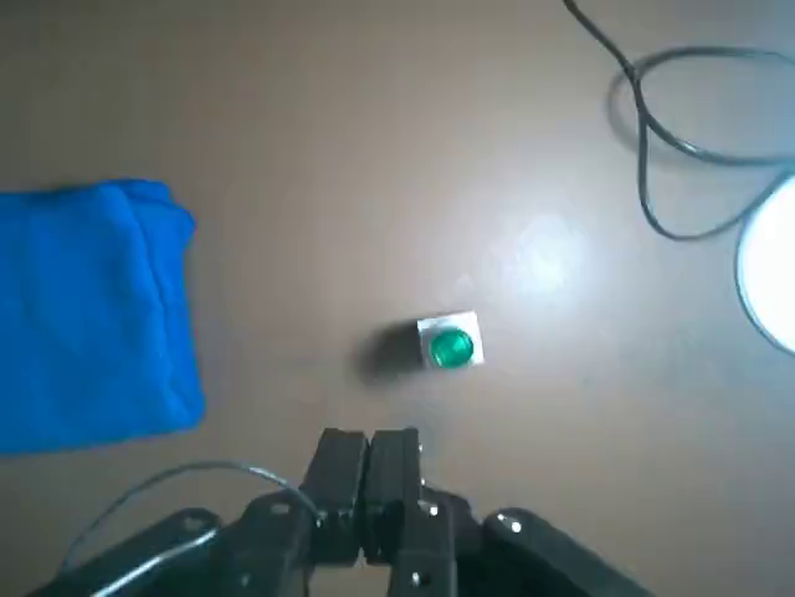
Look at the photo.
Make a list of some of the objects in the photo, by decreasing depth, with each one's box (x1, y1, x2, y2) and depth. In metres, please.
black cable: [561, 0, 795, 241], 0.326 m
blue folded cloth: [0, 180, 204, 454], 0.321 m
white round lamp: [735, 175, 795, 354], 0.321 m
white box with green button: [417, 311, 484, 369], 0.259 m

